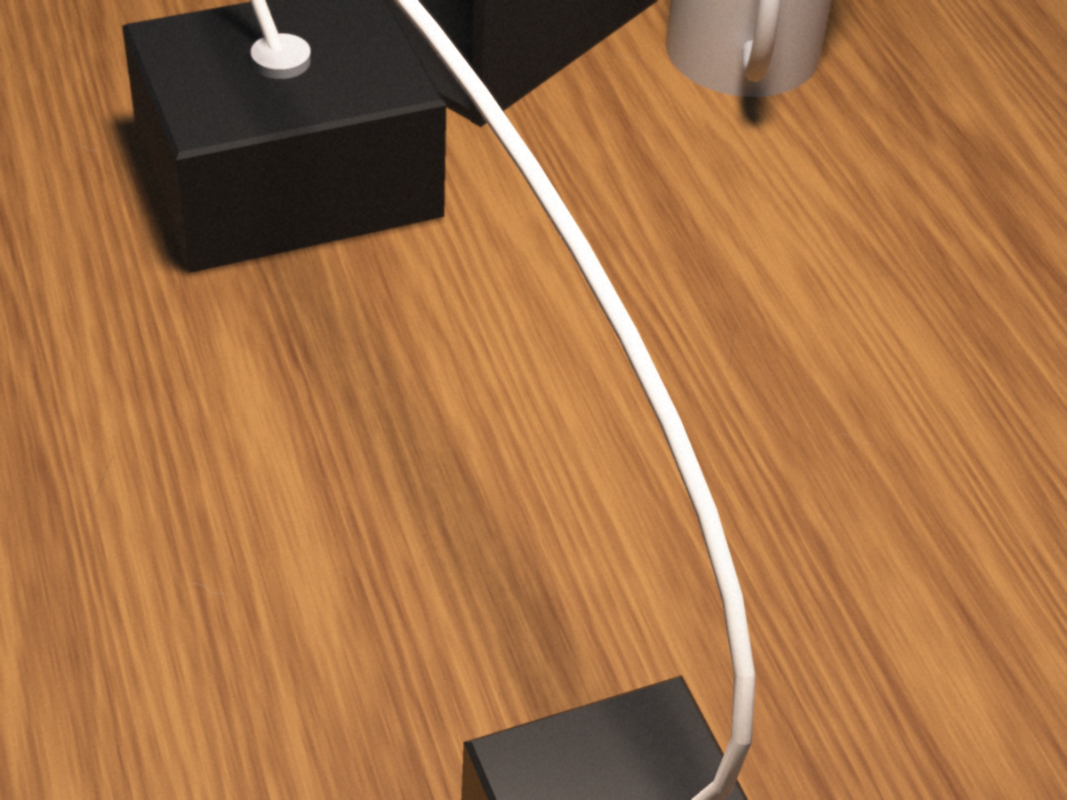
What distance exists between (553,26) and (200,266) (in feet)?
0.689

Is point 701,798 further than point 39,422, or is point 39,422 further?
point 39,422

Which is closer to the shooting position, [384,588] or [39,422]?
[384,588]

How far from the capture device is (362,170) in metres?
0.783

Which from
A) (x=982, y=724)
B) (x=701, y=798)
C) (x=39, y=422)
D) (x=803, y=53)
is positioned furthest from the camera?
(x=803, y=53)

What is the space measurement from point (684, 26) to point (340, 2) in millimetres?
170

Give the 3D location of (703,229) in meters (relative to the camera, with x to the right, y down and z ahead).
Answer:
(0.075, -0.075, 0.825)

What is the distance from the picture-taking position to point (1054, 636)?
681mm

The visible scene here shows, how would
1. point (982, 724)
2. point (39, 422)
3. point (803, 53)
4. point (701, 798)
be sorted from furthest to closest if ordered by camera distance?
point (803, 53) → point (39, 422) → point (982, 724) → point (701, 798)

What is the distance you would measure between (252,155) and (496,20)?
14.2 cm

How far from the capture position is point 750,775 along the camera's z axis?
0.634 metres

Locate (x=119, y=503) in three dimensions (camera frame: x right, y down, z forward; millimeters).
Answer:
(-156, 39, 702)

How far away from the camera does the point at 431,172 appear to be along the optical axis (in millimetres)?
799

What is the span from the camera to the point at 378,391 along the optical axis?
74.8cm

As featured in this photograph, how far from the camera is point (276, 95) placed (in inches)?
30.37

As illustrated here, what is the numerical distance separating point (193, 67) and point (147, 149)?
0.057 meters

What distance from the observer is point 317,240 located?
2.631ft

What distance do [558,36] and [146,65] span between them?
20.4 centimetres

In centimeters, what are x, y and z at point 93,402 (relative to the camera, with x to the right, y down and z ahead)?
(-17.4, 0.1, 73.7)

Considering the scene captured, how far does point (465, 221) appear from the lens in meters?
0.821

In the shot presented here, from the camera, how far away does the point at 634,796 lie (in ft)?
1.879

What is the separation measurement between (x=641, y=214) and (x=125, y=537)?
0.277 m

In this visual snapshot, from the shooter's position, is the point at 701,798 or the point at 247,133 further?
the point at 247,133
